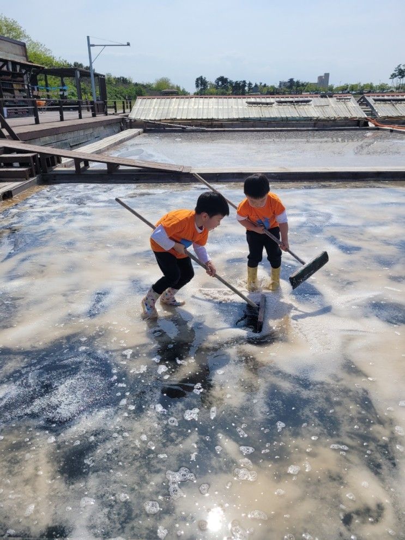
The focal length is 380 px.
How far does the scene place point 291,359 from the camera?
2.82 meters

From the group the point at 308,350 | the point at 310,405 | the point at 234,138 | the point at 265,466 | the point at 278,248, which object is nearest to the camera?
the point at 265,466

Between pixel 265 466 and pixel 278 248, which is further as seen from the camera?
pixel 278 248

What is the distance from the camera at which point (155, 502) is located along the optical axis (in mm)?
1805

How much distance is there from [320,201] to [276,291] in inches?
150

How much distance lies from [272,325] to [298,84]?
83.2m

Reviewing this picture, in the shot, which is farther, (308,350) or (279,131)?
(279,131)

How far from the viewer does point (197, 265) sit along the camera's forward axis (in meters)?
4.58

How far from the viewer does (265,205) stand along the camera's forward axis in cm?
358

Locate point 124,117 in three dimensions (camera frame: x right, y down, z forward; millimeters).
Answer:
(-4504, -8788, 22203)

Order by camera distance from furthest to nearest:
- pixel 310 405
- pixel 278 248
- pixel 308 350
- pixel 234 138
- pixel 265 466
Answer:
pixel 234 138 → pixel 278 248 → pixel 308 350 → pixel 310 405 → pixel 265 466

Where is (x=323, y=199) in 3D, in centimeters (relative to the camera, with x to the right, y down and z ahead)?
(229, -133, 728)

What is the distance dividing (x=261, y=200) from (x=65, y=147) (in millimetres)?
12823

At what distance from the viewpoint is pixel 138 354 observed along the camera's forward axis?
2.89 meters

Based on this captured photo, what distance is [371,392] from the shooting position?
97.0 inches

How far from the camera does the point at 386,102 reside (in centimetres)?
2208

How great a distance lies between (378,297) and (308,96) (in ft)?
72.5

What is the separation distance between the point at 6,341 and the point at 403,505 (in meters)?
2.81

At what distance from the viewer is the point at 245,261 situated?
4637mm

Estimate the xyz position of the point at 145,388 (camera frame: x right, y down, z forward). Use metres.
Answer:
(-0.38, 0.78, 2.53)

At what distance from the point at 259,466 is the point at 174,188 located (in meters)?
6.80

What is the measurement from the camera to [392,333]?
3121mm

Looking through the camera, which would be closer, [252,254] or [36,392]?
[36,392]
